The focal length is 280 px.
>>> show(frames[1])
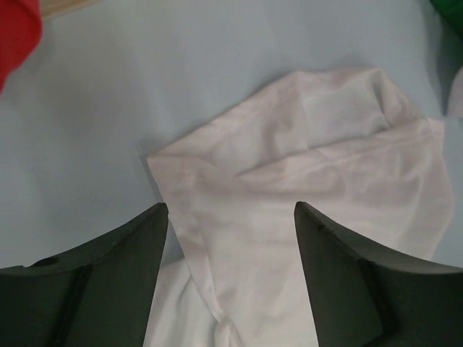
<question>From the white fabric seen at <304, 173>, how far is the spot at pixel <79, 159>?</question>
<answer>0.165 m</answer>
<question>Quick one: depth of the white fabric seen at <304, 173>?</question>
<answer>0.229 m</answer>
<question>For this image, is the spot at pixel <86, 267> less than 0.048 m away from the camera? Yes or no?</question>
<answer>No</answer>
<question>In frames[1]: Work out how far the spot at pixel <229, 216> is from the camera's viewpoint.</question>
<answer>0.205 m</answer>
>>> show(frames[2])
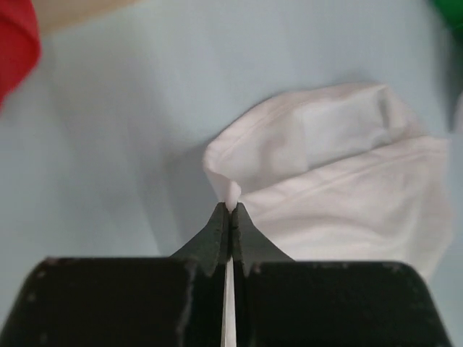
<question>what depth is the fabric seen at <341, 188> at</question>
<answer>0.239 m</answer>
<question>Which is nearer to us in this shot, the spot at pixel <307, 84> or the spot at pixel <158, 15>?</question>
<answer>The spot at pixel <158, 15></answer>
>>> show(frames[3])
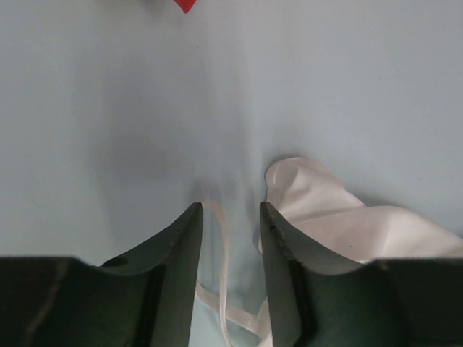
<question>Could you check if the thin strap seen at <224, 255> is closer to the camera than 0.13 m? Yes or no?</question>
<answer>No</answer>
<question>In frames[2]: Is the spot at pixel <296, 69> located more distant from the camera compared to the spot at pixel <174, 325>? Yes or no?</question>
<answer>Yes</answer>
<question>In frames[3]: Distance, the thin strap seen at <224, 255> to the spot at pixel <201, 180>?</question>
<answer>0.048 m</answer>
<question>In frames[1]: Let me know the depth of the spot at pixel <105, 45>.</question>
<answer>0.192 m</answer>
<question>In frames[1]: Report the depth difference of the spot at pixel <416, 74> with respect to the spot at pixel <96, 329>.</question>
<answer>0.222 m</answer>
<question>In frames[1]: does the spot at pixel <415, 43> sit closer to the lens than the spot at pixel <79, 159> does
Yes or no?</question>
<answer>No</answer>
